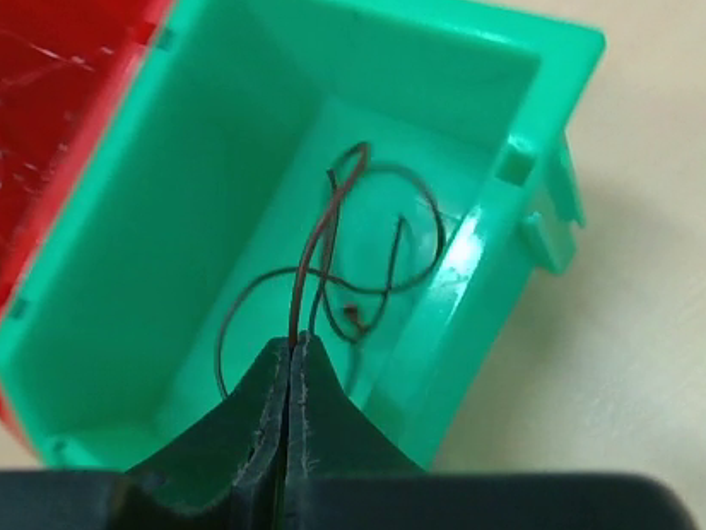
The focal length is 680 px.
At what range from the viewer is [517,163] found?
0.15 metres

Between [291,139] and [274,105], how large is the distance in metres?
0.02

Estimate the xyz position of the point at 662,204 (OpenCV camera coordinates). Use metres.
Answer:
(0.091, -0.018, 0.203)

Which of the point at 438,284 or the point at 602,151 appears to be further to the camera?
the point at 602,151

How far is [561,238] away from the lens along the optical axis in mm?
192

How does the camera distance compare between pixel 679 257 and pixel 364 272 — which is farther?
pixel 364 272

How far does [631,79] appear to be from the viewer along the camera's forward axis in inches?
8.50

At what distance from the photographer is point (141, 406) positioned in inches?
9.40

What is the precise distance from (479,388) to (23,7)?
22.9cm

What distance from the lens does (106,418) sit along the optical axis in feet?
0.74

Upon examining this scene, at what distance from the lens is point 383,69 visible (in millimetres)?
206

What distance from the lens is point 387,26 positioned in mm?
180

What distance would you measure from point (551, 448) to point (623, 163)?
8.9 cm

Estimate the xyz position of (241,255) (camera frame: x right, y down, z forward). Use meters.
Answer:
(-0.042, -0.004, 0.252)

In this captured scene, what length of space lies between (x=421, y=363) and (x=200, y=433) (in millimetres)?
67

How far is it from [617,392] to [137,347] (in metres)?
0.15

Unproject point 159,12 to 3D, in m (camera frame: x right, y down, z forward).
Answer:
(-0.061, -0.079, 0.208)

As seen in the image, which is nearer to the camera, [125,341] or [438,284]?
[438,284]

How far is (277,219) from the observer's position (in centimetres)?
25.1

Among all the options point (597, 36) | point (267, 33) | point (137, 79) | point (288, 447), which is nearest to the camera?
point (288, 447)

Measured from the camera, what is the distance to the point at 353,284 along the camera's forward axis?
23.4cm

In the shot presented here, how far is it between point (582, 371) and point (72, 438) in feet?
0.52

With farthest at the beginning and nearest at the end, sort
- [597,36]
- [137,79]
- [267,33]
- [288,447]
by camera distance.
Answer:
[267,33] → [137,79] → [597,36] → [288,447]
